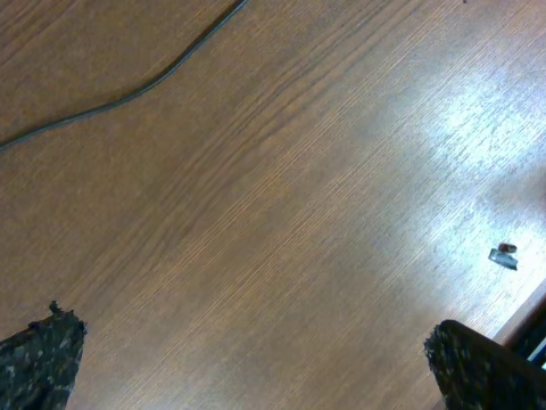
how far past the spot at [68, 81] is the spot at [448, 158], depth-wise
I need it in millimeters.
82 mm farther.
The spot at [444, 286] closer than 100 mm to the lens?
No
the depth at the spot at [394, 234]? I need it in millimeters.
Estimated at 338 mm.
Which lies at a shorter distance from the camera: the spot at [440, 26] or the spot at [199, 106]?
The spot at [199, 106], it seems.
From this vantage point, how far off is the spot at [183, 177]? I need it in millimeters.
288 mm.
